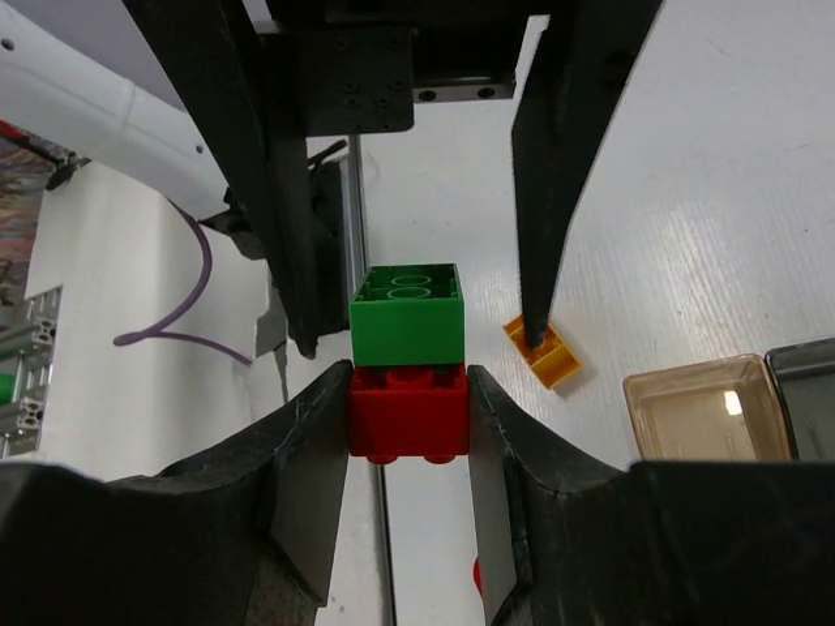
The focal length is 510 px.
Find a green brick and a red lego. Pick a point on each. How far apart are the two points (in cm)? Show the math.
Green brick: at (407, 307), depth ≈ 14.0 cm
Red lego: at (407, 411), depth ≈ 13.2 cm
Difference in the image plane ≈ 2.7 cm
Depth difference = 14.0 - 13.2 = 0.8 cm
Total distance = sqrt(difference in the image plane^2 + depth difference^2) = sqrt(2.7^2 + 0.8^2) = 2.8 cm
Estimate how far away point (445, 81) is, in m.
0.165
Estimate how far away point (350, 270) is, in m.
0.523
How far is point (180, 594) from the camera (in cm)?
5.4
